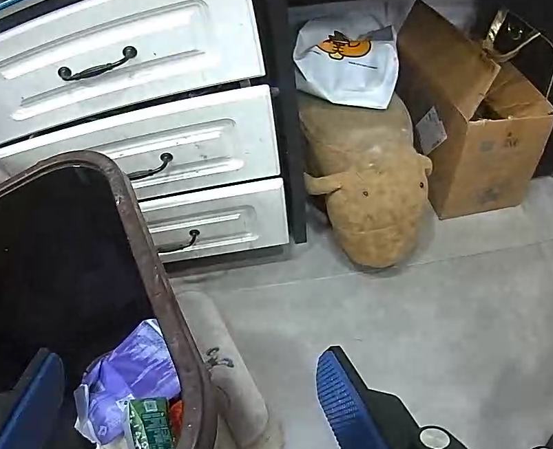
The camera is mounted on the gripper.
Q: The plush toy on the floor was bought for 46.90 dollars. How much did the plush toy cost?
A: 46.90 dollars
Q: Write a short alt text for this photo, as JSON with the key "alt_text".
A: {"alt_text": "A dark bin with wrappers inside, beside white drawers, a tan plush toy and an open cardboard box on a grey floor"}
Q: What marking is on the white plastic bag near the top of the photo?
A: An orange cartoon-like design
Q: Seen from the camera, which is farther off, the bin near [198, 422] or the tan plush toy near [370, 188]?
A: the tan plush toy
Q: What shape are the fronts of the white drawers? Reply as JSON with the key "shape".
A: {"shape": "rectangular"}
